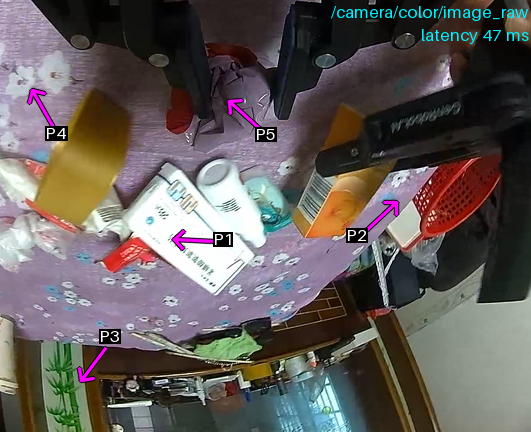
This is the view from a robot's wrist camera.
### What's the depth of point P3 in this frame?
About 66.0 cm from the camera.

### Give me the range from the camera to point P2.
Somewhere near 33.4 cm.

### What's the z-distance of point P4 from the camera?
Depth: 10.3 cm.

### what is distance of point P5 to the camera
Looks like 9.8 cm.

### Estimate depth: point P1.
About 17.9 cm from the camera.

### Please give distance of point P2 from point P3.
About 110.4 cm.

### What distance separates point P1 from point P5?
Estimated: 11.4 cm.

